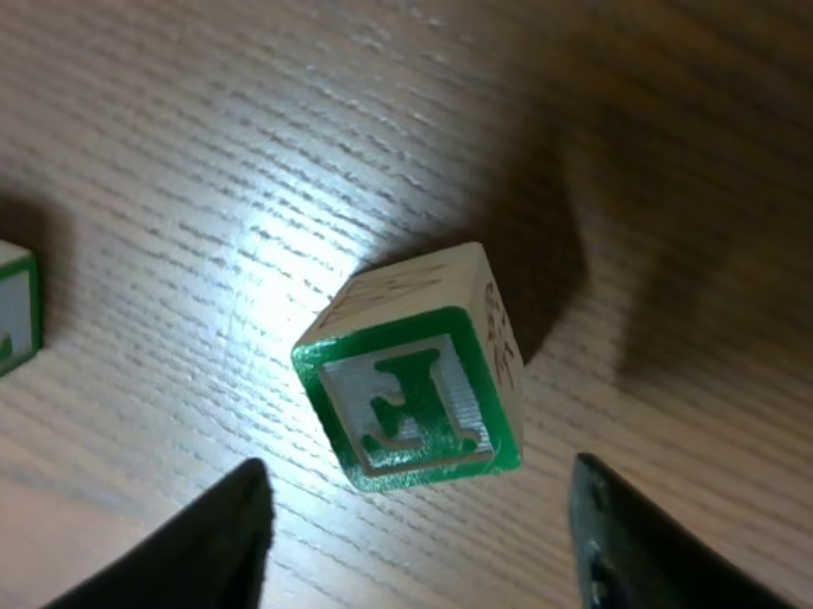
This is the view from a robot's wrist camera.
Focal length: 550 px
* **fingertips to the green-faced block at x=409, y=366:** 2.8cm
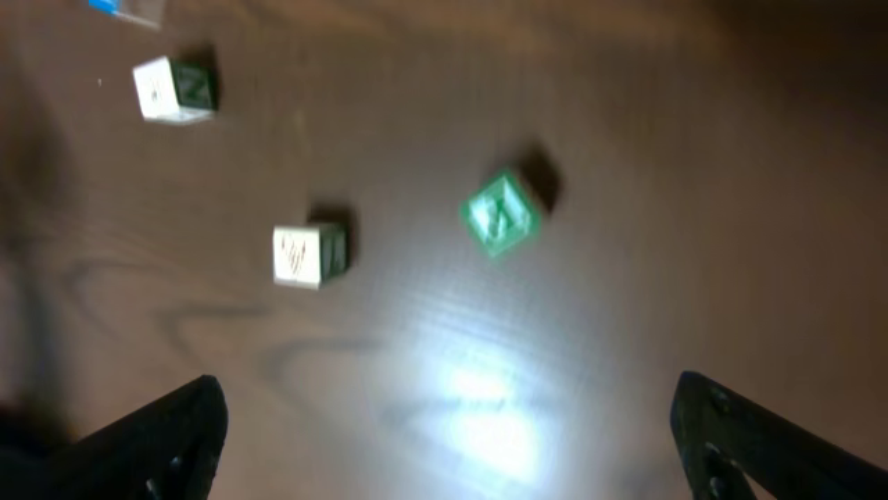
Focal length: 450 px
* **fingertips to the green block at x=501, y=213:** 12.7cm
